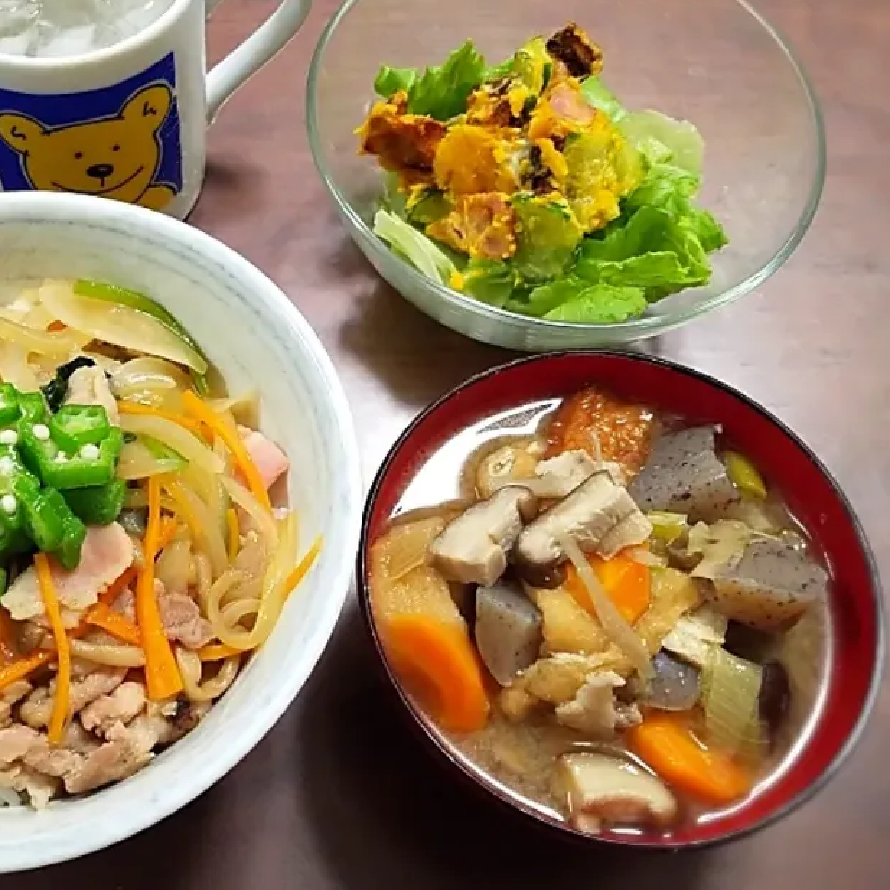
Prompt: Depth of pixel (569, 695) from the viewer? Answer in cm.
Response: 40.8 cm.

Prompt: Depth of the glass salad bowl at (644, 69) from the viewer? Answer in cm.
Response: 53.8 cm.

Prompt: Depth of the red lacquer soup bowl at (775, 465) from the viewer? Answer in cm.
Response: 44.1 cm.

